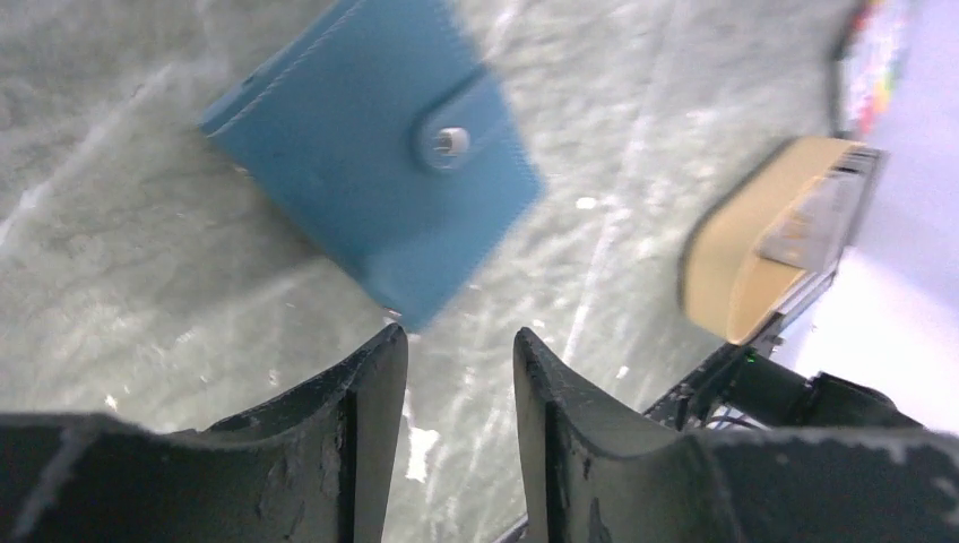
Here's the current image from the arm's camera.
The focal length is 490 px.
Please report the distance between the lens and the silver snap stud at pixel (454,136).
Answer:
16.1 centimetres
Is the blue cover at pixel (330,121) still farther away than 2 centimetres along the line the tool tip is pointing? Yes or no?
Answer:
Yes
With respect to the gripper, is the blue cover at pixel (330,121) located on the left or on the right?
Answer:
Left
